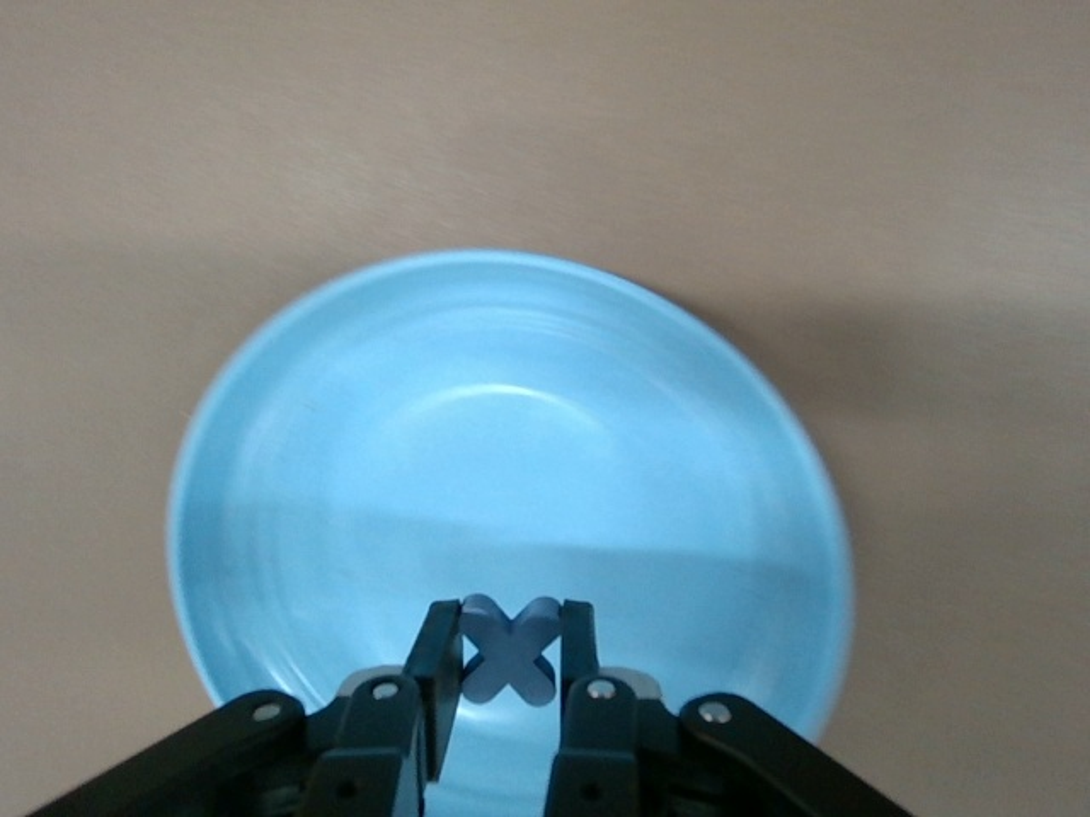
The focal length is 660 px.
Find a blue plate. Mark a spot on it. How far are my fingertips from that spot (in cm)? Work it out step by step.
Where the fingertips would meet: pixel (508, 665), depth ≈ 16.4 cm
Blue plate: pixel (513, 426), depth ≈ 20.1 cm
Ahead = object depth - fingertip depth = 20.1 - 16.4 = 3.7 cm
Right of the fingertips ≈ -0.1 cm
Down from the fingertips ≈ -5.9 cm
Distance = √(ahead² + right² + down²) = √(3.7² + (-0.1)² + (-5.9)²) = 7.0 cm
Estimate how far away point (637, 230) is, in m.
0.19
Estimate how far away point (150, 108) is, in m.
0.20
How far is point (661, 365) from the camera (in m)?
0.18
